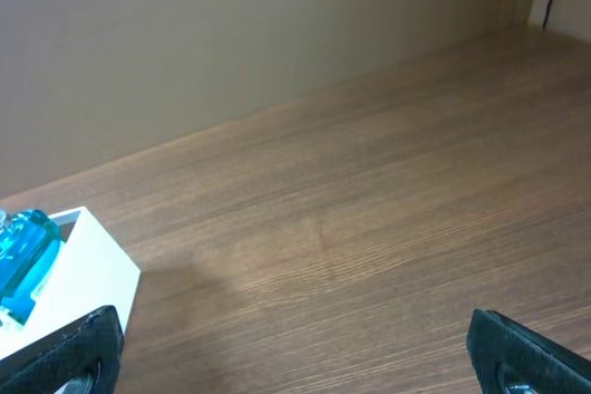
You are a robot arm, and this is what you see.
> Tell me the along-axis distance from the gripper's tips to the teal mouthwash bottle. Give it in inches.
Depth-wise, along the approach, the teal mouthwash bottle lies in front of the fingers by 6.0 inches.
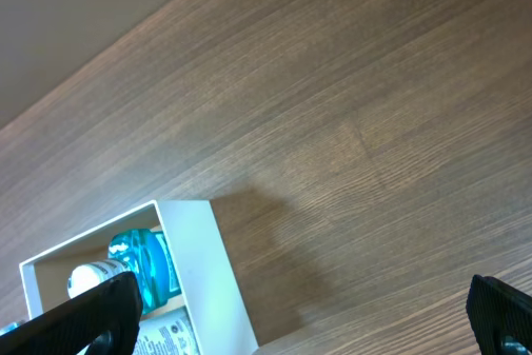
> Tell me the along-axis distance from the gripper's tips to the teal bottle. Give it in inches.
Depth-wise, along the approach, the teal bottle lies in front of the fingers by 6.7 inches.
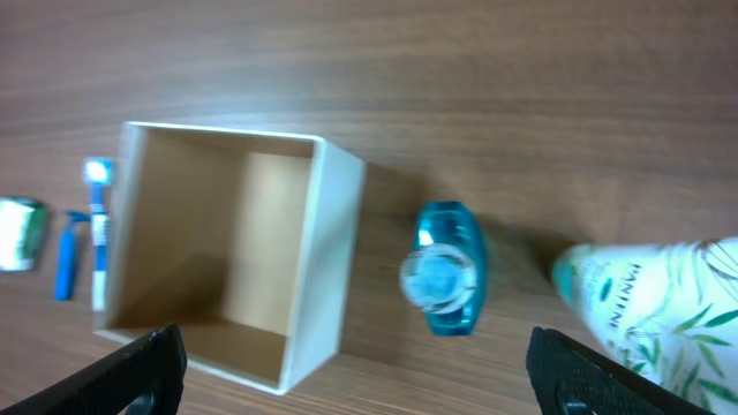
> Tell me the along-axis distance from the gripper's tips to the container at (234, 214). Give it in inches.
Depth-wise, along the approach, the container at (234, 214) lies in front of the fingers by 11.3 inches.
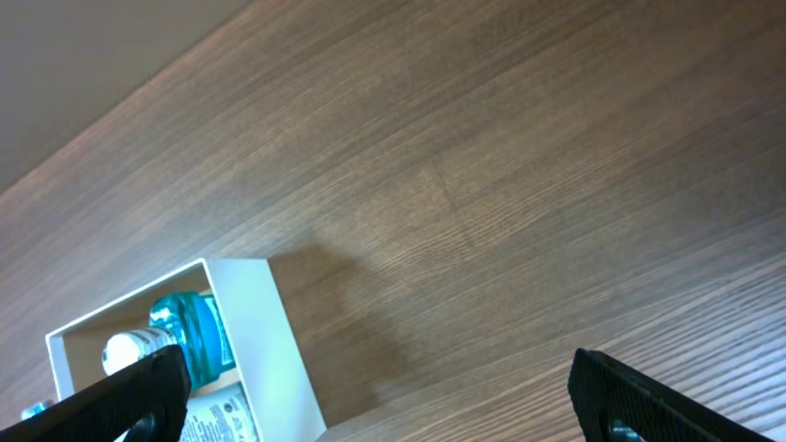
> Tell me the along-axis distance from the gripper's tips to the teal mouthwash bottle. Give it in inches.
Depth-wise, along the approach, the teal mouthwash bottle lies in front of the fingers by 6.6 inches.
